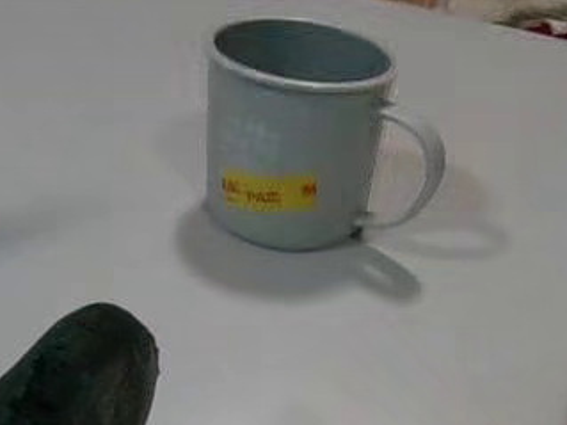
> Work out how far the surface at (98, 340) is from the camera's viewpoint.
About 8.5 centimetres.
> How far away does the surface at (111, 411) sit from the point where this was shot?
Roughly 8.4 centimetres.
> From the camera, how far is the surface at (505, 274)?
Looks like 31.5 centimetres.
